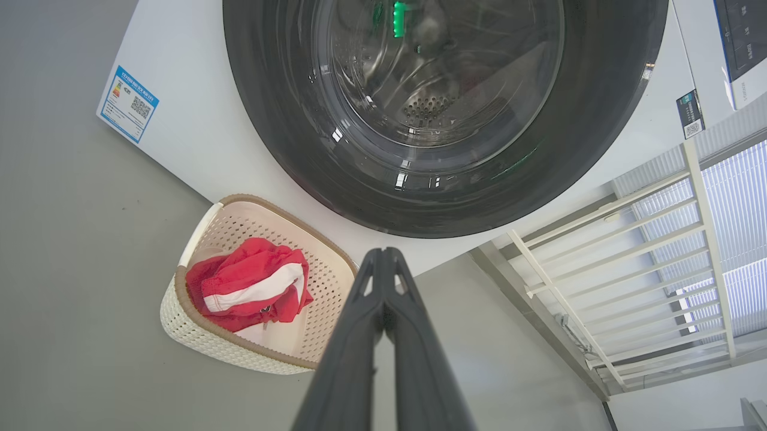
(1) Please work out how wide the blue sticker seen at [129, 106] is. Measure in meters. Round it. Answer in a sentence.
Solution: The true width of the blue sticker seen at [129, 106] is 0.07 m.
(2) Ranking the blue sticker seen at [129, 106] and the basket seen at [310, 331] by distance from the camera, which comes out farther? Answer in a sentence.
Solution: Of the blue sticker seen at [129, 106] and the basket seen at [310, 331], the camera is farther from the basket.
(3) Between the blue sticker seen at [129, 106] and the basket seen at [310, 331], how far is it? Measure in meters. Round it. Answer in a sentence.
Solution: The 3D distance between the basket seen at [310, 331] and the blue sticker seen at [129, 106] comes to 0.49 m.
